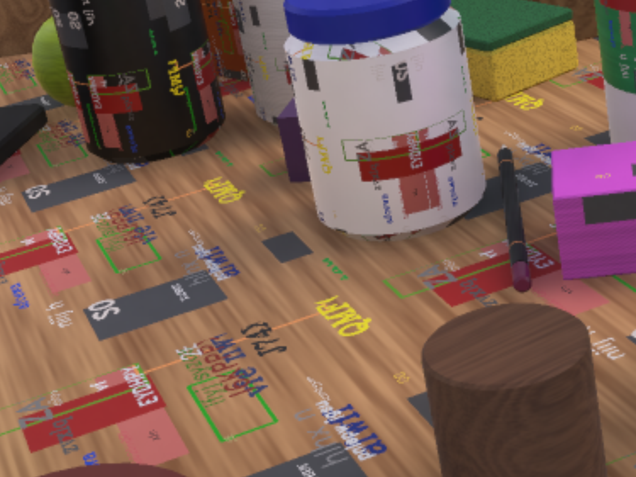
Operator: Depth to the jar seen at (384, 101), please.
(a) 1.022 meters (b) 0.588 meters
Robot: b
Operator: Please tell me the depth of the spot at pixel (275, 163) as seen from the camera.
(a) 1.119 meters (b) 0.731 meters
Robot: b
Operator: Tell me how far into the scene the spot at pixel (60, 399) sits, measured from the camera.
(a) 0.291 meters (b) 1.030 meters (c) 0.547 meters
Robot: c
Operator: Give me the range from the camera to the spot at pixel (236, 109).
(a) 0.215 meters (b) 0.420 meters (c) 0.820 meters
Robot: c
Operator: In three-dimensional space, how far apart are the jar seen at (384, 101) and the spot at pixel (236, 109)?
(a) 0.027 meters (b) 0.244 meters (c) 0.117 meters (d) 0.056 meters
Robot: b
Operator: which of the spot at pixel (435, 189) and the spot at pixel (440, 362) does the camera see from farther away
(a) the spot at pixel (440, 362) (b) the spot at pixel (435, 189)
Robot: b
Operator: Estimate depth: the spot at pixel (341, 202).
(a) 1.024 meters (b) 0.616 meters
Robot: b
